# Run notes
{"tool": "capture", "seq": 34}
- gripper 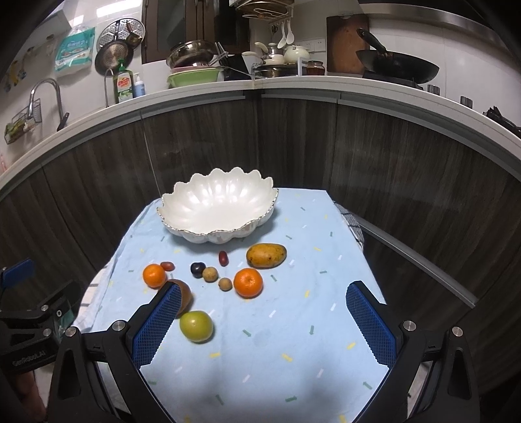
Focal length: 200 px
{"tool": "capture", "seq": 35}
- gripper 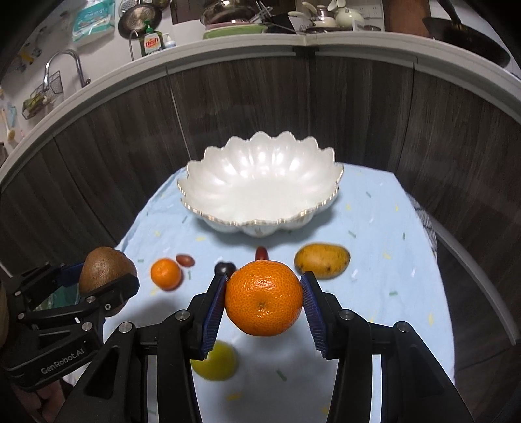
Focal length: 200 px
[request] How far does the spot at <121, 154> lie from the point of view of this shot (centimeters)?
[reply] 45.2 centimetres.
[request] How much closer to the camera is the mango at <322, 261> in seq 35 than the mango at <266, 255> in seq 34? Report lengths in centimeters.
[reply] 11.7 centimetres.
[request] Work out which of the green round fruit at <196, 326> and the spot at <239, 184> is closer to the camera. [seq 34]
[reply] The green round fruit at <196, 326>.
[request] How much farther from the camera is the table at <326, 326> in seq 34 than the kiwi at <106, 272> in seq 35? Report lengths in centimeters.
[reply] 14.9 centimetres.
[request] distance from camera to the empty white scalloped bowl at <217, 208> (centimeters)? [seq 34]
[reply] 51.7 centimetres.
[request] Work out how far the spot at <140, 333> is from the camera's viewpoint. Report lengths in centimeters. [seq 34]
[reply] 6.1 centimetres.
